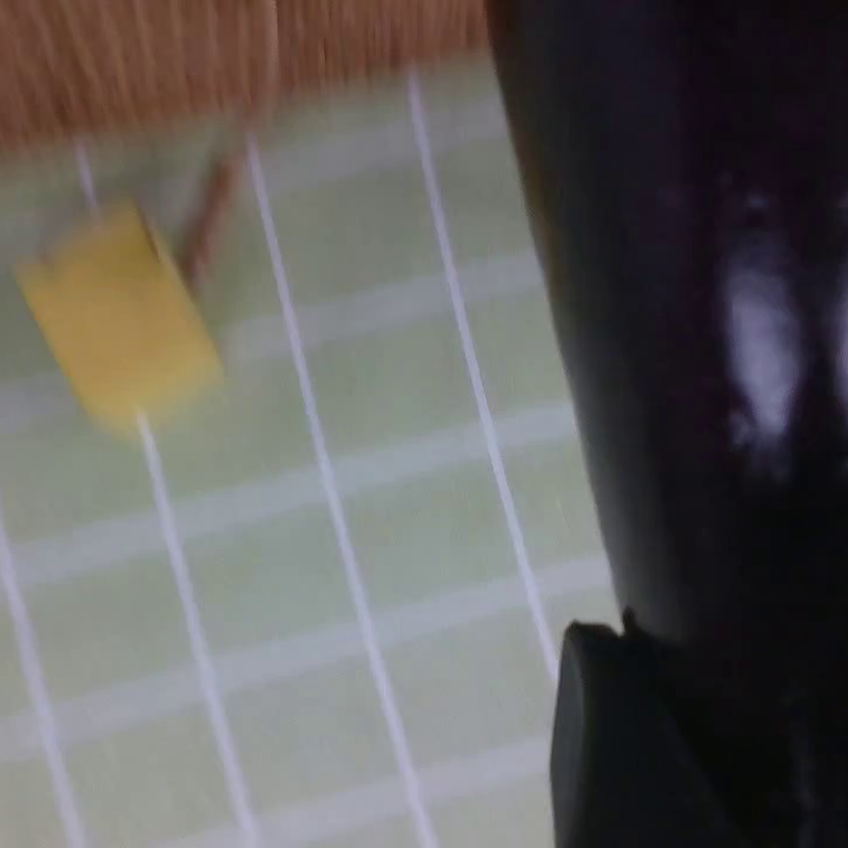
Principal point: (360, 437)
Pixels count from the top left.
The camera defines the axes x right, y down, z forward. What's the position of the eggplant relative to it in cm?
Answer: (2.8, -1.9, 7.2)
